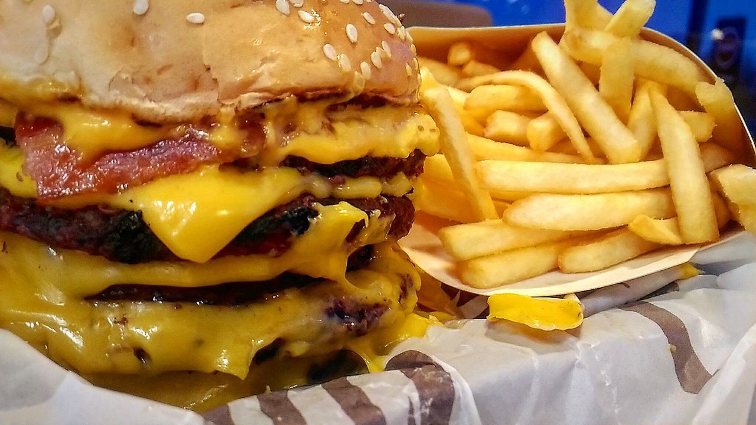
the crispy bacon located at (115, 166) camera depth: 20.5 centimetres.
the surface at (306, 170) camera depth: 22.1 centimetres.
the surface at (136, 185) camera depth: 20.5 centimetres.
